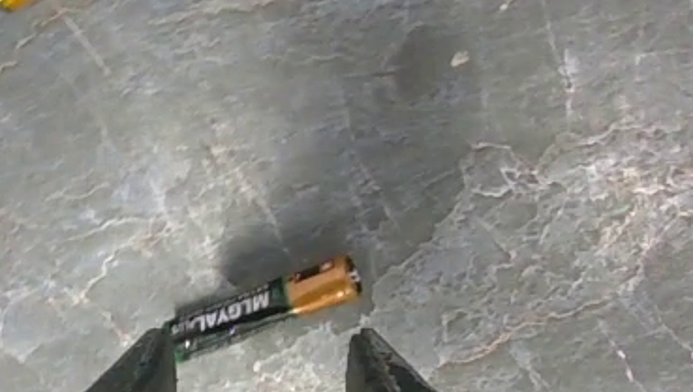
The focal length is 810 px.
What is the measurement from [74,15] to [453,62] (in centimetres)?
7.5

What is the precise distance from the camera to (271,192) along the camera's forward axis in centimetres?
16.4

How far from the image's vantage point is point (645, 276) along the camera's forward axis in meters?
0.160

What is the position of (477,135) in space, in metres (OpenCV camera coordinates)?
(0.024, -0.011, 0.157)

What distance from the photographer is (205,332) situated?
17.0 centimetres

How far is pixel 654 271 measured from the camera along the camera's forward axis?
0.160 metres

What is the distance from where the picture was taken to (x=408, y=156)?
16.0cm

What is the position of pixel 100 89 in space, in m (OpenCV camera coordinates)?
(-0.050, -0.022, 0.163)

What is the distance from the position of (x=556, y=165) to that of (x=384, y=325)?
4.6cm

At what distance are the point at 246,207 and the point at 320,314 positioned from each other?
0.089 feet

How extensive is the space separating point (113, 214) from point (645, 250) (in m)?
0.106

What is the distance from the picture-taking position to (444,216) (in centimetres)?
16.2

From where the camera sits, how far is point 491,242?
0.531 ft

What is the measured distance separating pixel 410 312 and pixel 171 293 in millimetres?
51

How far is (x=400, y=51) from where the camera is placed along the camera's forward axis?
0.155m

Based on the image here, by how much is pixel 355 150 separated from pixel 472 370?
0.051m

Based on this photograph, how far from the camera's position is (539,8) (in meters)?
0.151

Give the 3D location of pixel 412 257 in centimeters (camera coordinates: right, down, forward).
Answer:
(1.3, 1.3, 16.4)
